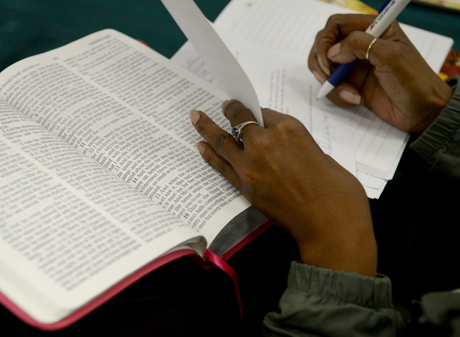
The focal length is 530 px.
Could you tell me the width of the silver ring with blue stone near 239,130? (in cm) 2.2 cm, roughly.
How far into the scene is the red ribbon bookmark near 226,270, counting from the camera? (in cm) Roughly 45.4 cm from the viewpoint.
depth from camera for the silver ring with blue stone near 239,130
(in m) It's roughly 0.478 m from the lens.
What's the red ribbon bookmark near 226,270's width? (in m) 0.007 m or so.
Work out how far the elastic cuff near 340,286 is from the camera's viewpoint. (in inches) The elastic cuff near 340,286 sits about 16.7 in away.
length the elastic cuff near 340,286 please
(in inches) I make the elastic cuff near 340,286 about 3.3 in.
